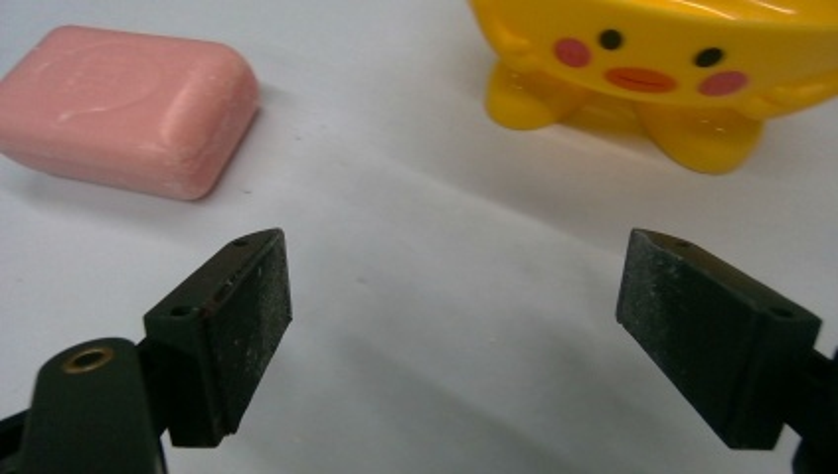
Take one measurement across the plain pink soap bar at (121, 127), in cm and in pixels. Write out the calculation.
Real size ~ 5.4 cm
Edges: (110, 186), (141, 33)
Size in pixels = sqrt((141 - 110)**2 + (186 - 33)**2) = 156 px
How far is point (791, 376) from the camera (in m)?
0.063
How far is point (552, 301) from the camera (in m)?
0.122
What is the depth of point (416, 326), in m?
0.121
